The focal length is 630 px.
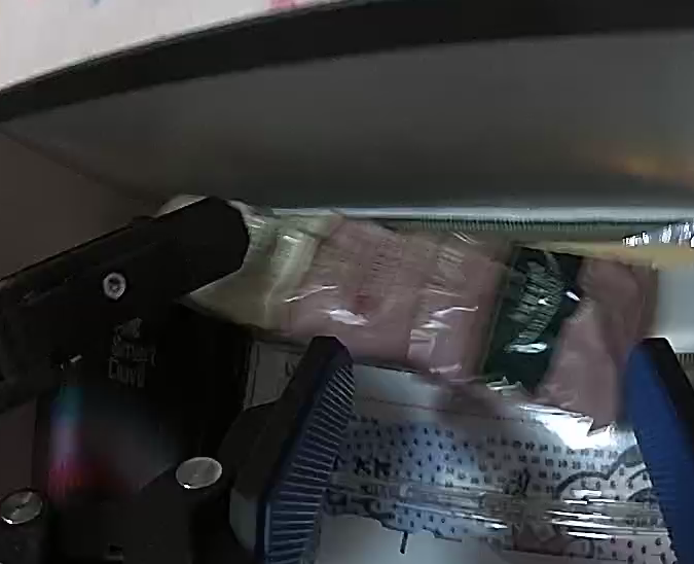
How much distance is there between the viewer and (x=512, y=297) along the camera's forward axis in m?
0.135

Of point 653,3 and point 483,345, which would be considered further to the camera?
point 483,345

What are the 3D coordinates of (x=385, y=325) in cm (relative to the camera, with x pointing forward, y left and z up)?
(14.4, -0.8, -1.0)

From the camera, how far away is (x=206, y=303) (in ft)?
0.628

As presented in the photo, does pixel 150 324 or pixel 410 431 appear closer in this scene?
pixel 410 431

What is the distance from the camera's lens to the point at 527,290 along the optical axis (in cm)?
13.4

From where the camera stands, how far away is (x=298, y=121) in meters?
0.158

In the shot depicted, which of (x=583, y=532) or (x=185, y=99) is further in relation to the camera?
(x=185, y=99)

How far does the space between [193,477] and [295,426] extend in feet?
0.059

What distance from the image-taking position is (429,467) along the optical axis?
14.9 cm

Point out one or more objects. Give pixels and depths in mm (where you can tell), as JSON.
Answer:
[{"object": "white printed carton", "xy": [496, 470], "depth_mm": 139}, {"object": "clear-wrapped mauve packet", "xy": [485, 306]}]

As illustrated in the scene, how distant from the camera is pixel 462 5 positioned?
10.0 cm

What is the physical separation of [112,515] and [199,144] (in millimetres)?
128

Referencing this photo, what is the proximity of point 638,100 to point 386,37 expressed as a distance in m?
0.052

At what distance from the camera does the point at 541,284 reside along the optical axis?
0.134 meters

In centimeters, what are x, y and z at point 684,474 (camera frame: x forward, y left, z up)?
(7.5, -4.4, -2.8)

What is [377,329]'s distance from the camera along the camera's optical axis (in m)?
0.144

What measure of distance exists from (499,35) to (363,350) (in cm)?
7.7
